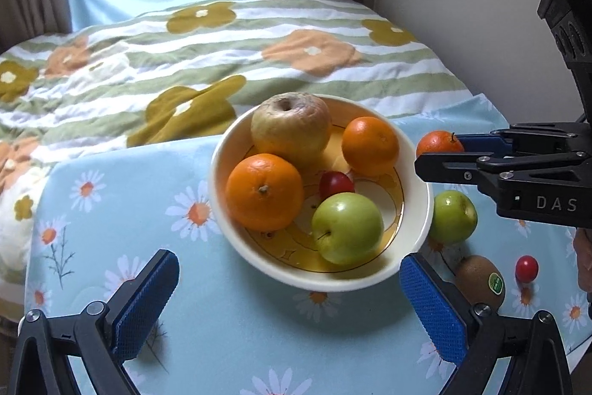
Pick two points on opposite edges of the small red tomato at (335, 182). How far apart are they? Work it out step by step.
Actual size ≈ 2.9 cm
Edges: (318, 187), (350, 178)
Apparent size = sqrt((350 - 318)^2 + (187 - 178)^2) = 33 px
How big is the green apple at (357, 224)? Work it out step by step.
Actual size ≈ 5.2 cm
Edges: (313, 237), (382, 218)
Apparent size = sqrt((382 - 313)^2 + (237 - 218)^2) = 72 px
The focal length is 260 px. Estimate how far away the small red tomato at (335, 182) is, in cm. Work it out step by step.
Depth = focal length * actual size / apparent size = 260 * 2.9 / 33 = 22.8 cm
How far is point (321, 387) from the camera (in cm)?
15.3
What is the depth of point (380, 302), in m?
0.19
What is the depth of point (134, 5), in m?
0.97
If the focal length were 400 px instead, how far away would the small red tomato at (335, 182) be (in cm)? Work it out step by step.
Depth = focal length * actual size / apparent size = 400 * 2.9 / 33 = 35.2 cm
